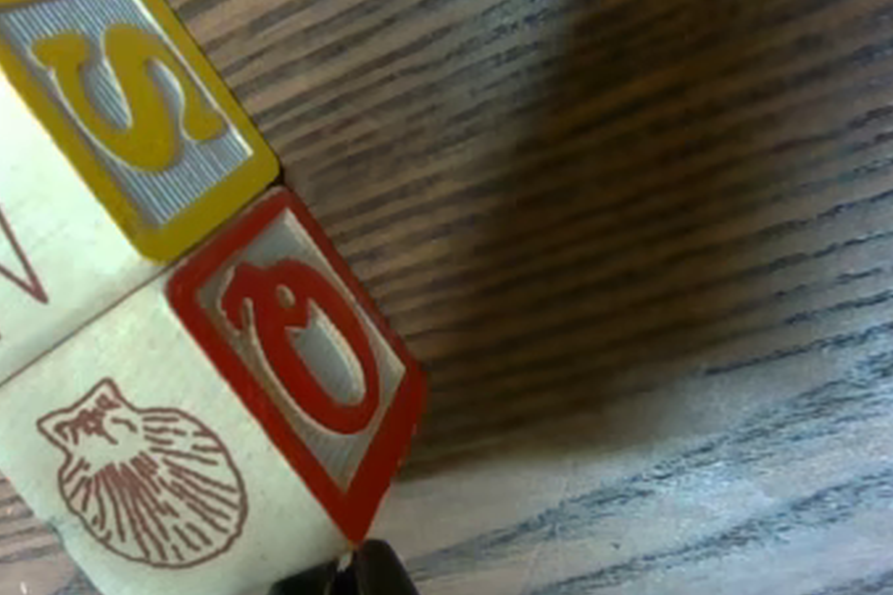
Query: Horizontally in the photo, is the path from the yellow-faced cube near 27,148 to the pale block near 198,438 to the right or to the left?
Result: right
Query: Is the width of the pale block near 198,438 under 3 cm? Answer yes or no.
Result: No
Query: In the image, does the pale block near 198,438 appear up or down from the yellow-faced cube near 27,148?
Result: down
